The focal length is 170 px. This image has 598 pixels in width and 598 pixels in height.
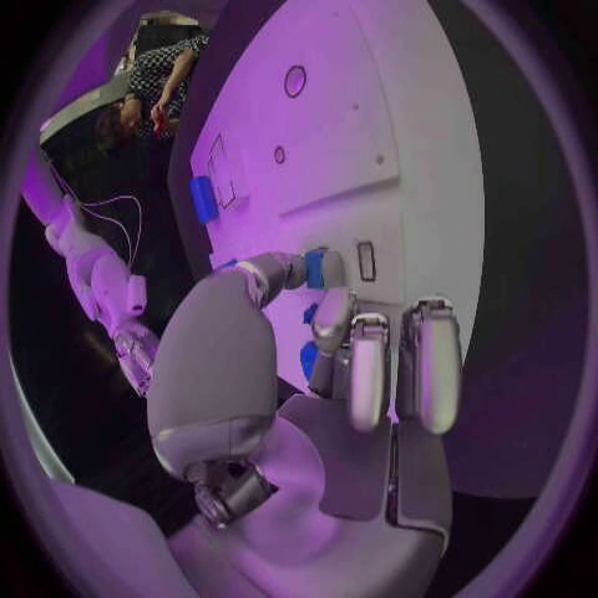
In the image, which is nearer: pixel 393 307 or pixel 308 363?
pixel 393 307

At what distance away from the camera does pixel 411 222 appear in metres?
0.09

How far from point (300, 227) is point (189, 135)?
1.062 feet

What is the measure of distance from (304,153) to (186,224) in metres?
0.46

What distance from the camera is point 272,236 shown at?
6.75 inches

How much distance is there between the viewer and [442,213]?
7.3 centimetres

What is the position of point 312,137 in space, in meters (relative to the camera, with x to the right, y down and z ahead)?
(0.008, -0.093, 0.101)

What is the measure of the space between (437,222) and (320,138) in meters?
0.09

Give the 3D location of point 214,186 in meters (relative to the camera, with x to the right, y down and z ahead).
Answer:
(-0.123, -0.128, 0.203)

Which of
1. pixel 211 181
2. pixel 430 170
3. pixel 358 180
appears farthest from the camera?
pixel 211 181

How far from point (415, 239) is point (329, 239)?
0.06 meters

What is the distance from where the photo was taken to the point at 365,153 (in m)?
0.08

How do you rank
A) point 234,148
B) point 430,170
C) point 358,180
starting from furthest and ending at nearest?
point 234,148 > point 358,180 > point 430,170

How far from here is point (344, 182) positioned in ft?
0.33

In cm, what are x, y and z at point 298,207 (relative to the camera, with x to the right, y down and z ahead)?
(-0.2, -6.1, 13.3)

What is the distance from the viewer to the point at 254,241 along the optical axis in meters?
0.20

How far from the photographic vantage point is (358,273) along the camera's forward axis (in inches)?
4.76

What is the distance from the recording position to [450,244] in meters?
0.07

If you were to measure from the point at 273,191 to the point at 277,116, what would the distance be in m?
0.06

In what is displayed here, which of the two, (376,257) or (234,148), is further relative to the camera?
(234,148)

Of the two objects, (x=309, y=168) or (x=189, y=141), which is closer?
(x=309, y=168)

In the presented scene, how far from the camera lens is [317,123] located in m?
0.09

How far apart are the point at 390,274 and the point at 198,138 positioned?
33.9cm
